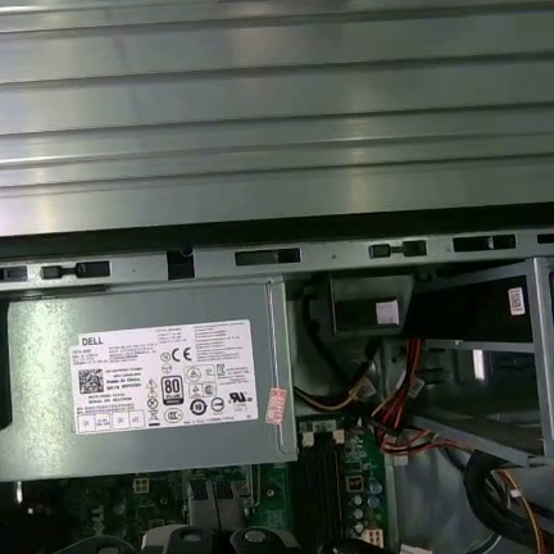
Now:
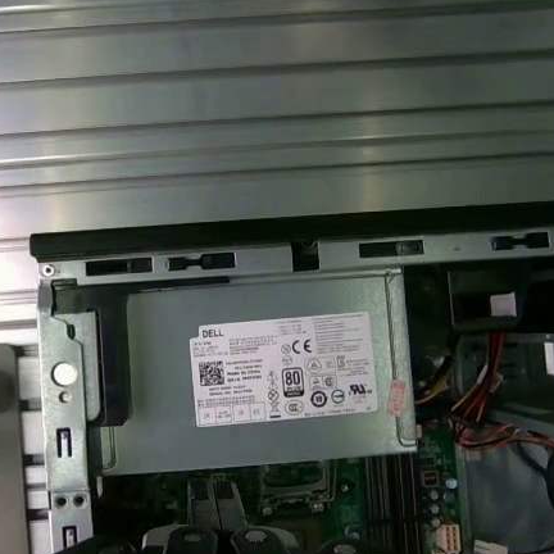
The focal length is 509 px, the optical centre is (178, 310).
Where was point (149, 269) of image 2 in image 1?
[24, 278]
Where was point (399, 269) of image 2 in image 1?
[280, 278]
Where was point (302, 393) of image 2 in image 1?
[181, 401]
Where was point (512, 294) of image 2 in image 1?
[395, 302]
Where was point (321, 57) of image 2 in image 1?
[253, 61]
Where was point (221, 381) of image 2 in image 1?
[100, 389]
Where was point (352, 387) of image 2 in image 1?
[231, 395]
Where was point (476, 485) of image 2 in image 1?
[404, 489]
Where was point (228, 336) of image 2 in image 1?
[108, 344]
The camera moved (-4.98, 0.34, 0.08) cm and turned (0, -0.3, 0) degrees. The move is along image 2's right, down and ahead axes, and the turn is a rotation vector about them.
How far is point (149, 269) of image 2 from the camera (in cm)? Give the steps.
In image 1: (24, 278)
Lens distortion: small
Without the rotation = (24, 278) rotated by (0, 0.3, 0) degrees = (27, 278)
Parallax in x = 27 - 149 = -122 px
Pixels from centre = 27 - 178 = -151 px
Depth = (focal length * move right - pixels from centre * move ahead) / parallax = (509 * (-4.98) - (-151) * 0.08) / (-122) = (-2534.82 - (-12.08)) / (-122) = -2522.74 / (-122) = 20.7 cm
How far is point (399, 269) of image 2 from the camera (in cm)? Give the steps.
In image 1: (280, 278)
Lens distortion: small
Without the rotation = (280, 278) rotated by (0, 0.3, 0) degrees = (283, 278)
Parallax in x = 283 - 399 = -116 px
Pixels from centre = 283 - 178 = 105 px
Depth = (focal length * move right - pixels from centre * move ahead) / parallax = (509 * (-4.98) - 105 * 0.08) / (-116) = (-2534.82 - 8.4) / (-116) = -2543.22 / (-116) = 21.9 cm
